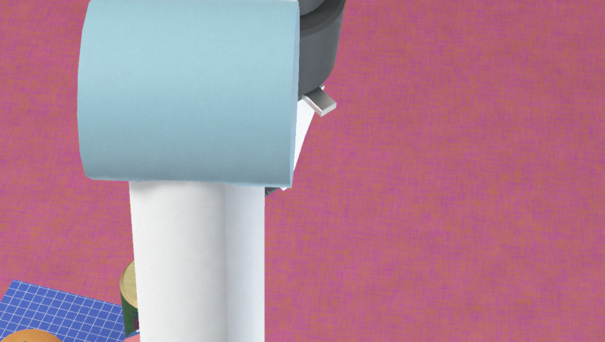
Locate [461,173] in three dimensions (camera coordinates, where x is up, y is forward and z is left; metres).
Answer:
(-0.004, 2.527, -0.272)

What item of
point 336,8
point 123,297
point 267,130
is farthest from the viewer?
point 123,297

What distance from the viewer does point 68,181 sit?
2.504m

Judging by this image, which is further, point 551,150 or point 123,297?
point 551,150

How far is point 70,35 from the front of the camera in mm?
2775

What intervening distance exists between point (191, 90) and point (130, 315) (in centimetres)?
79.6

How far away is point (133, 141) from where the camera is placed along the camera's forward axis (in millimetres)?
558

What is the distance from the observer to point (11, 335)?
4.374 feet

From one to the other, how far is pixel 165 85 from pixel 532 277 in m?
1.871

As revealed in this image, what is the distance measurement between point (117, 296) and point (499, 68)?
2.822ft

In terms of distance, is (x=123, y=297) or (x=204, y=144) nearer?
(x=204, y=144)

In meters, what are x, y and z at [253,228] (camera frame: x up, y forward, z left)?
(-0.024, 0.612, 0.020)

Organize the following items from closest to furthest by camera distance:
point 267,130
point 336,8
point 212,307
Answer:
point 267,130 < point 212,307 < point 336,8

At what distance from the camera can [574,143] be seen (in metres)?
2.583

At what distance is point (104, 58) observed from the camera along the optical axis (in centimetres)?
55.3

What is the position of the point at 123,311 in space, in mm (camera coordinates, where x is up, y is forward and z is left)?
(-127, 1335, 162)

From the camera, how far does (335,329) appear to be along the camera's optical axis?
228.3 centimetres

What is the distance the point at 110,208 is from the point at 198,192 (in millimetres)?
1898

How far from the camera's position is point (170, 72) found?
55.0 cm

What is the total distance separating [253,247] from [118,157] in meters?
0.083

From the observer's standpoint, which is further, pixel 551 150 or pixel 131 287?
pixel 551 150

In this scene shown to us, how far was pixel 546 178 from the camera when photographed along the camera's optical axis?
2521 mm

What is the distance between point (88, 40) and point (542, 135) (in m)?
2.103
